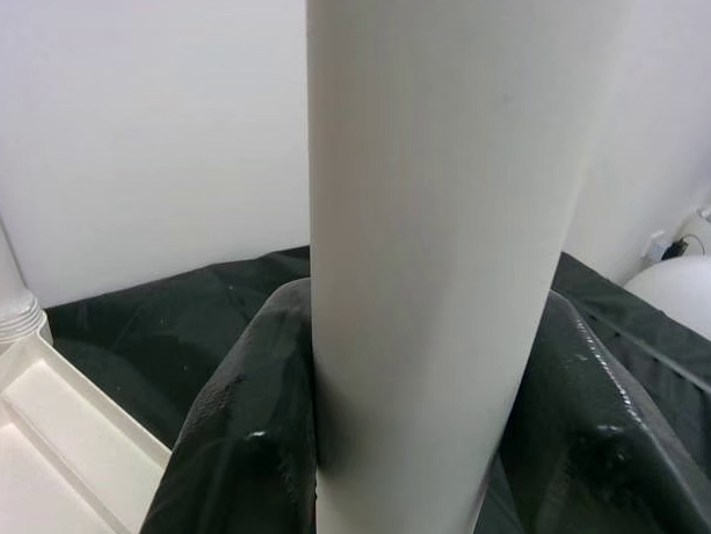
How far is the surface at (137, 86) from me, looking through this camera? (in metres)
0.429 m
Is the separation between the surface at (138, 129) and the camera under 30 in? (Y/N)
Y
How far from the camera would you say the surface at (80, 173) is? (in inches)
17.4 in
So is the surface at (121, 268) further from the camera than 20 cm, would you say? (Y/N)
Y
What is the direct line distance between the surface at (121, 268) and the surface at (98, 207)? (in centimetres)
7.6 cm
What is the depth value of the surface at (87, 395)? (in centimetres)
39.1 cm
